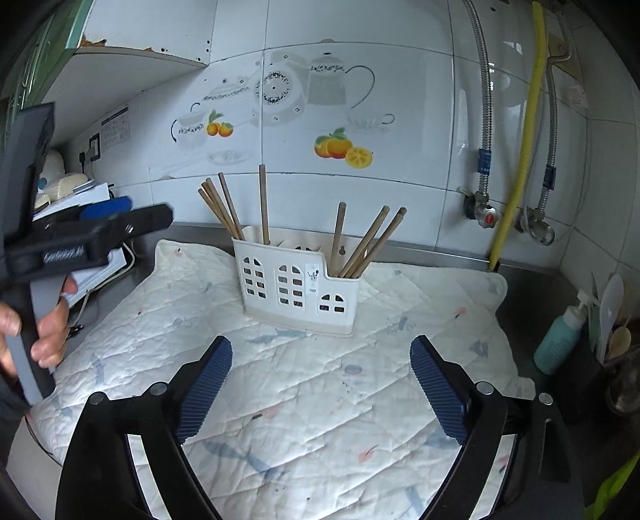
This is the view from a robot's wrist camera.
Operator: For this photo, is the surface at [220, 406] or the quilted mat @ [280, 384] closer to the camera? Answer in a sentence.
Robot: Of the quilted mat @ [280, 384] and the surface at [220, 406], the one nearer the lens is the surface at [220, 406].
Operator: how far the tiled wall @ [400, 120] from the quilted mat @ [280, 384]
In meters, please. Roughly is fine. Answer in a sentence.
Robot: The distance from the tiled wall @ [400, 120] to the quilted mat @ [280, 384] is 0.43 metres.
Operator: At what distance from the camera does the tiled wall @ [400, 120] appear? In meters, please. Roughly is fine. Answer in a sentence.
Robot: The estimated depth of the tiled wall @ [400, 120] from the camera is 0.33 metres.
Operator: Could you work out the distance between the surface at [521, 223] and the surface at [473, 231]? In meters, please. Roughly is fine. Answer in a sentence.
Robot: The straight-line distance between the surface at [521, 223] and the surface at [473, 231] is 0.10 metres.
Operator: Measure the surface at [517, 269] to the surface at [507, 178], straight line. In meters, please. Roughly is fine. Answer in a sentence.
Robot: The straight-line distance between the surface at [517, 269] and the surface at [507, 178] is 0.18 metres.
